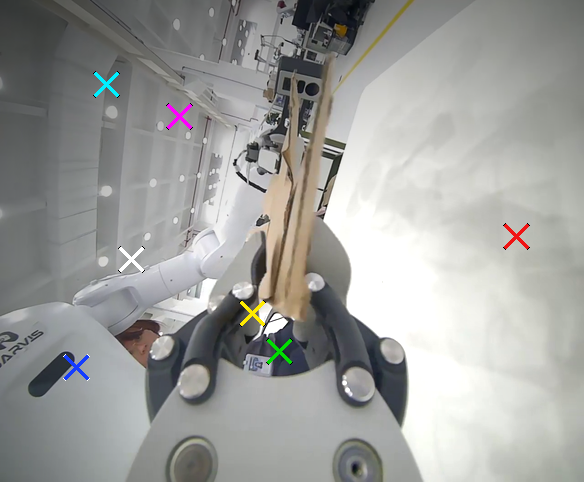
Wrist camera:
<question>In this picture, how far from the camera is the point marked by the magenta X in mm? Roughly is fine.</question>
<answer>5779 mm</answer>
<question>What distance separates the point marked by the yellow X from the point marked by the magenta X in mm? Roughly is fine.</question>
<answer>7160 mm</answer>
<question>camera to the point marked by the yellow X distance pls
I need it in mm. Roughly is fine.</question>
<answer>84 mm</answer>
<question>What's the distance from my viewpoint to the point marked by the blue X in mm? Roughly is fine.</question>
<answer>288 mm</answer>
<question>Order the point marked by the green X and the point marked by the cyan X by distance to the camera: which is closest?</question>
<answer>the point marked by the green X</answer>
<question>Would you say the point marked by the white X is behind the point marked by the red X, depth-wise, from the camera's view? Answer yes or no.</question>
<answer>yes</answer>
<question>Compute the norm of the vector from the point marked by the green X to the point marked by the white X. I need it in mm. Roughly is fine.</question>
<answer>6156 mm</answer>
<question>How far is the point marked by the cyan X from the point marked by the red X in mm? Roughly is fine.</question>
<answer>5790 mm</answer>
